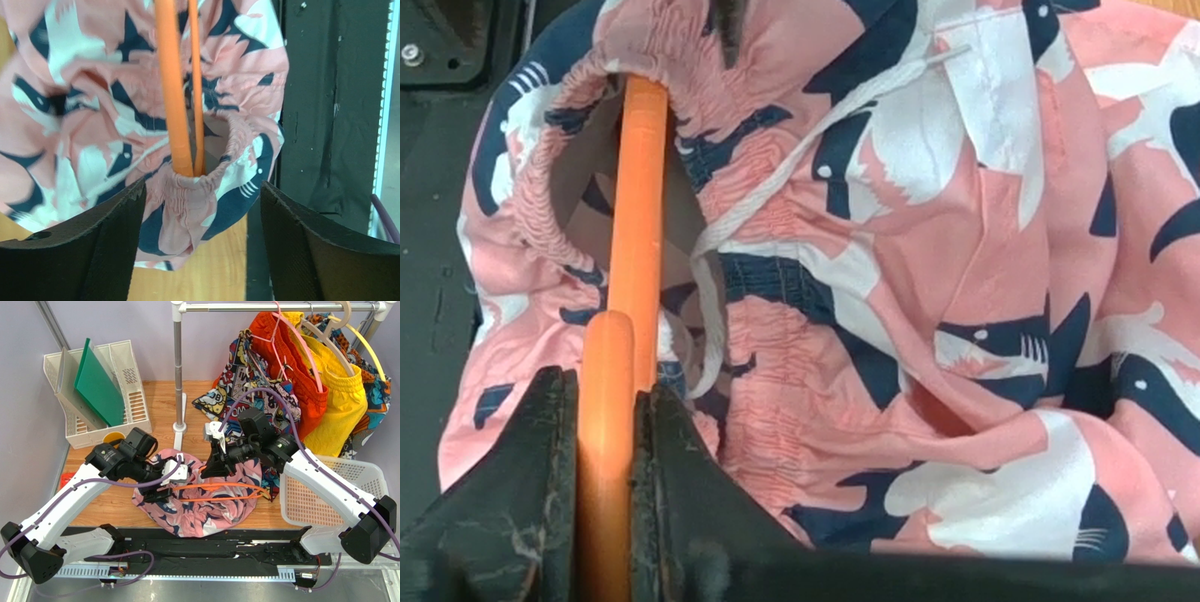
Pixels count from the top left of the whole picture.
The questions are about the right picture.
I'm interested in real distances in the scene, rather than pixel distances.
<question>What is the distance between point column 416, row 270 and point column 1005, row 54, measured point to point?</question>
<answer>26.7 centimetres</answer>
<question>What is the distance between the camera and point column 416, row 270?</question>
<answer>41.3 centimetres</answer>
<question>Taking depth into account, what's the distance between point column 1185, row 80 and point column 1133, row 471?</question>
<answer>17.6 centimetres</answer>
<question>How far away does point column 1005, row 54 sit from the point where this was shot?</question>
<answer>28.3 centimetres</answer>
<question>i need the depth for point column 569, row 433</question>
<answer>11.5 centimetres</answer>
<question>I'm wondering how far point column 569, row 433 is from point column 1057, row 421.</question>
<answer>23.3 centimetres</answer>
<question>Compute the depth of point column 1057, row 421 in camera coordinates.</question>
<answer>32.1 centimetres</answer>
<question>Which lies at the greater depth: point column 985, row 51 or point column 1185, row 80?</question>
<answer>point column 1185, row 80</answer>
